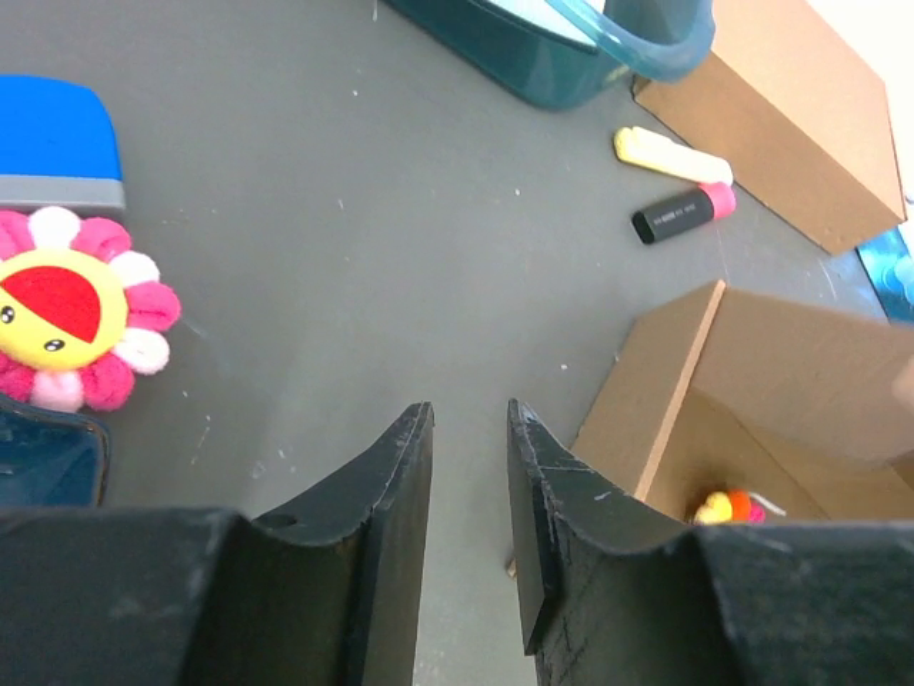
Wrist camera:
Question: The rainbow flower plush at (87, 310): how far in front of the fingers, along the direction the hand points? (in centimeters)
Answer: 4.3 centimeters

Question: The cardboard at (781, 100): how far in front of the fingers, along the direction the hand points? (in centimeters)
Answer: 32.1 centimeters

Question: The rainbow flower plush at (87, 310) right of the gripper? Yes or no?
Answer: no

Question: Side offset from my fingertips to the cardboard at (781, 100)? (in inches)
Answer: 9.1 inches to the right

